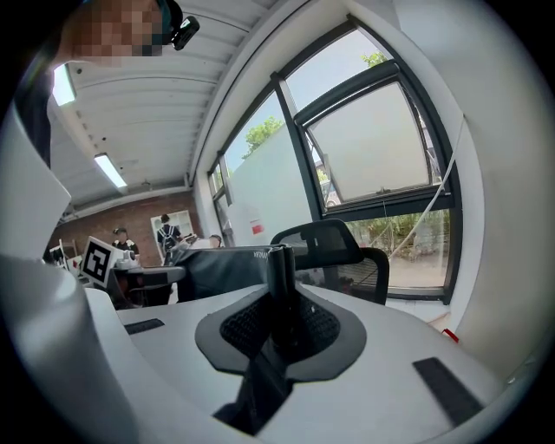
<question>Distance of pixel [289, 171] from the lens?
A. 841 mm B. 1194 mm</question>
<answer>B</answer>
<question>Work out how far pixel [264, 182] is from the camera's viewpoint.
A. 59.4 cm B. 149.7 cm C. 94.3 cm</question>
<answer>B</answer>
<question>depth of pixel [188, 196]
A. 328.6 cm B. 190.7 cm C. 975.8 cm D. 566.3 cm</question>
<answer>A</answer>
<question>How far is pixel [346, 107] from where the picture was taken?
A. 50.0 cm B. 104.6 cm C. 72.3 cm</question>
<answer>C</answer>
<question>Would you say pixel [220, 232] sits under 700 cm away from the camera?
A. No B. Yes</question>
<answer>B</answer>
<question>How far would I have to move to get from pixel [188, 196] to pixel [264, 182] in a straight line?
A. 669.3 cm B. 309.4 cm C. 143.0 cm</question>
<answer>B</answer>
